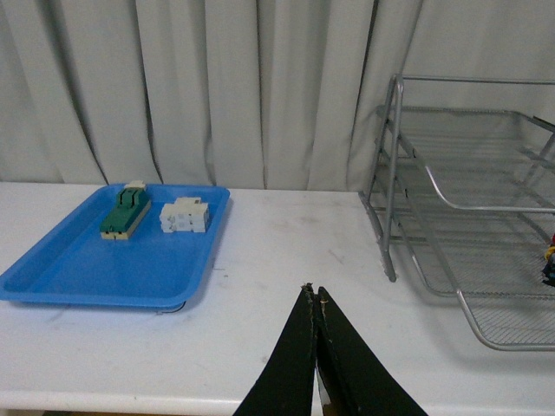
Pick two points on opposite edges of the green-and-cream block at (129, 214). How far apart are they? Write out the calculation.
Real size ≈ 5.5 cm
Edges: (115, 205), (140, 222)
Apparent size = √((140 − 115)² + (222 − 205)²) = 30 px
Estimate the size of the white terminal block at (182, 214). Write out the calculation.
Real size ≈ 8.2 cm
Edges: (159, 214), (208, 214)
Apparent size = 208 − 159 = 49 px
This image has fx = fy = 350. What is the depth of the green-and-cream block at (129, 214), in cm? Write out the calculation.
Distance from the camera = focal length × real size / apparent size = 350 × 5.5 / 30 = 64.2 cm
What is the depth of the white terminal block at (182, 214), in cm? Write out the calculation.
Distance from the camera = focal length × real size / apparent size = 350 × 8.2 / 49 = 58.6 cm
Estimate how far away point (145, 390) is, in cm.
35.7
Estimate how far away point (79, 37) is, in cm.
58.9
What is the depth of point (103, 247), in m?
0.57
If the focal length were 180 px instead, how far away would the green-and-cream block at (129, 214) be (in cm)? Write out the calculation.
Distance from the camera = focal length × real size / apparent size = 180 × 5.5 / 30 = 33.0 cm
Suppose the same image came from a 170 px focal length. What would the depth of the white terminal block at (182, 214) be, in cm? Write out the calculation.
Distance from the camera = focal length × real size / apparent size = 170 × 8.2 / 49 = 28.4 cm
